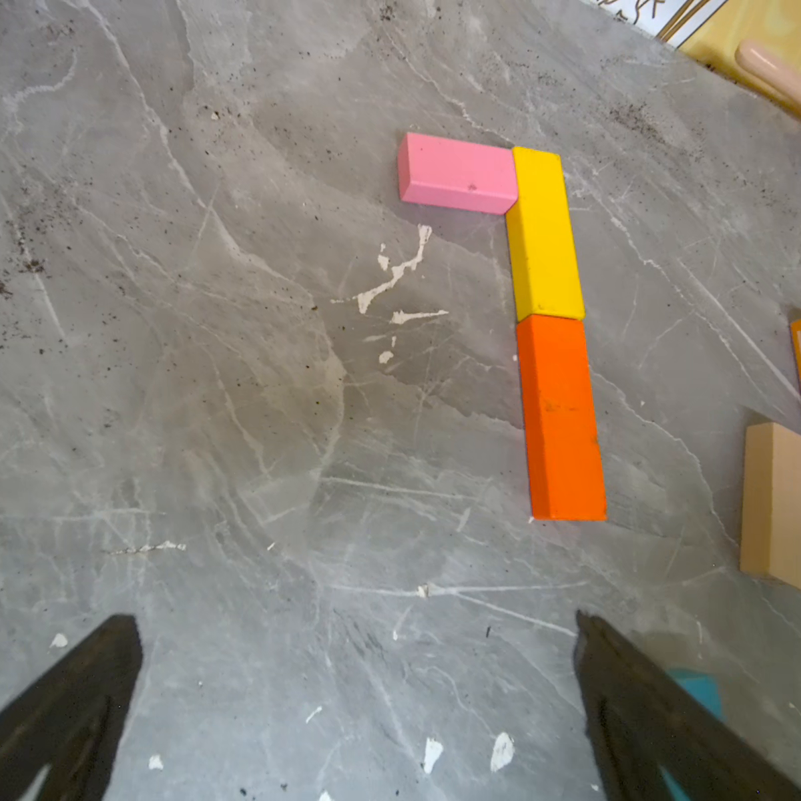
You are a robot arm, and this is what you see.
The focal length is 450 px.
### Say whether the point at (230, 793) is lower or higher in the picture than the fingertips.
lower

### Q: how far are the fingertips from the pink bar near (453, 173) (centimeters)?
20.6

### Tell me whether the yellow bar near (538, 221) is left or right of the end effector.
right

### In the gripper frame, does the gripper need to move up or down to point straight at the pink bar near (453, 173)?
up

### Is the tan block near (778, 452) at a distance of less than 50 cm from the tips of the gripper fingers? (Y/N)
Y

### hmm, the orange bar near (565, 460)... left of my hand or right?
right

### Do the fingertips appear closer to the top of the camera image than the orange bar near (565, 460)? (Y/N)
N

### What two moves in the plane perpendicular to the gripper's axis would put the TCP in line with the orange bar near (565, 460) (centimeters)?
right: 9.7, then down: 2.9

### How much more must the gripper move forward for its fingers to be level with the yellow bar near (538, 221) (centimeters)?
18.1

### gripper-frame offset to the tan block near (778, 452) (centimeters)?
right: 22.4, then down: 4.5, then forward: 13.1

